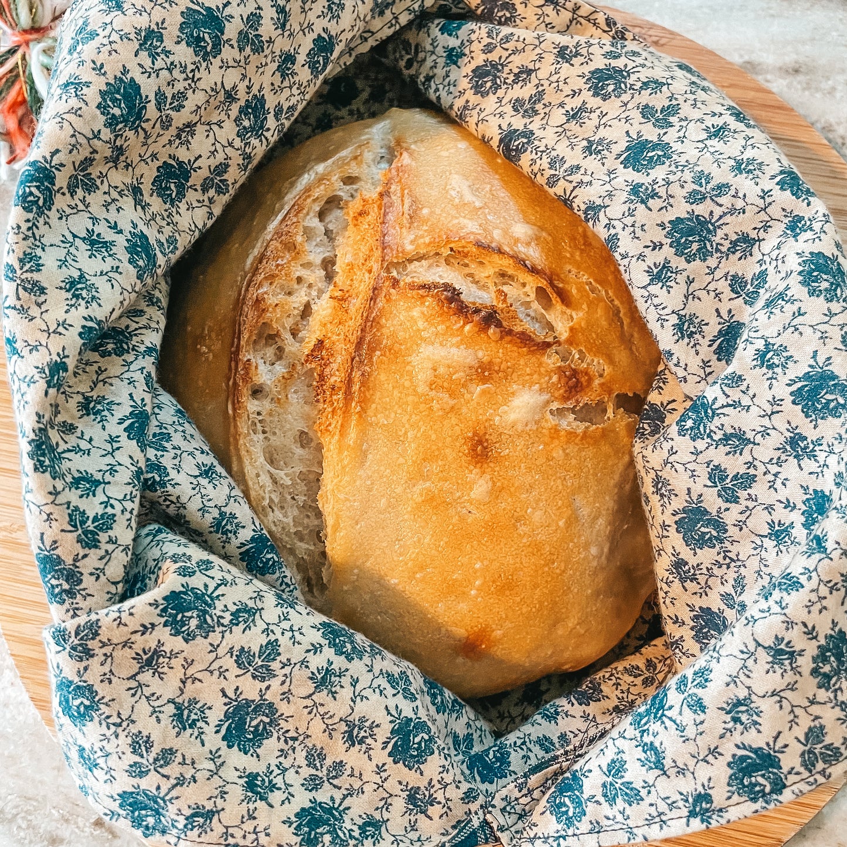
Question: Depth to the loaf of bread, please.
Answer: 497 mm

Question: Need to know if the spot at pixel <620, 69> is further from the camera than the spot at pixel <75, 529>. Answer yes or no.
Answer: yes

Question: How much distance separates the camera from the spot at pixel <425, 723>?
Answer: 484 mm

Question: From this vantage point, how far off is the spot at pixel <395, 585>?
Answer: 506 mm

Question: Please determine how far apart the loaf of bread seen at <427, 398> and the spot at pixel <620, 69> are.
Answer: 152 mm

